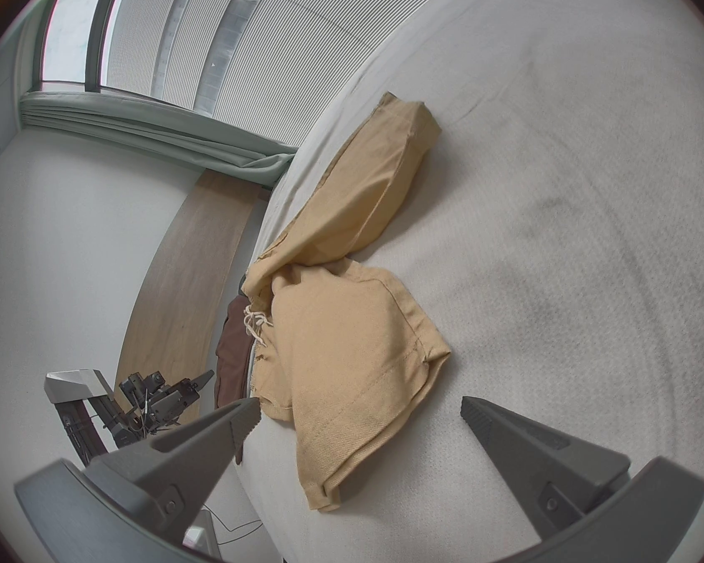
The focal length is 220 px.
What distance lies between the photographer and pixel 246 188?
125.2cm

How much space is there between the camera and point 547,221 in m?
0.07

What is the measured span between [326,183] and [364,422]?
288 mm

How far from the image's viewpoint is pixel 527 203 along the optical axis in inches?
3.25

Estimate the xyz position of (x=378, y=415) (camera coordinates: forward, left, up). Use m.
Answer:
(0.087, -0.012, -0.060)

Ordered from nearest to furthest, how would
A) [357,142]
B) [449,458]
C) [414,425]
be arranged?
[449,458] < [414,425] < [357,142]

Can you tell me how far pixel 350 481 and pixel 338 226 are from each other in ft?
0.67

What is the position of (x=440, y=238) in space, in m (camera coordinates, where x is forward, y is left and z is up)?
(0.127, -0.054, 0.027)

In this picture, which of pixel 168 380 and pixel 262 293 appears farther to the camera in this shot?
pixel 168 380

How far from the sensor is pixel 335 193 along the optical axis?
249mm

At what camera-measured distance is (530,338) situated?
69 mm

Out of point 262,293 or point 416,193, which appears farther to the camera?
point 262,293

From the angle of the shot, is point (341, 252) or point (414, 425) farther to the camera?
point (341, 252)

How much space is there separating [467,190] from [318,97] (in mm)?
1236

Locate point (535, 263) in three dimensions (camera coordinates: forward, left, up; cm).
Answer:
(7.5, -7.8, 0.8)

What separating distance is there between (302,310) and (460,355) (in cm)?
11.3

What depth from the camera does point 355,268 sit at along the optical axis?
18.6 cm

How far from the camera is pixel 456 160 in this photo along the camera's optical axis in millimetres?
130

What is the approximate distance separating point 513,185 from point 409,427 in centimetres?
14.1

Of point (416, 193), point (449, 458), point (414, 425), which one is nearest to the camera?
point (449, 458)

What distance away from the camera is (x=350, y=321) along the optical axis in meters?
0.13

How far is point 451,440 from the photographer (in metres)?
0.08

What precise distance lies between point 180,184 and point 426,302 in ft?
4.99
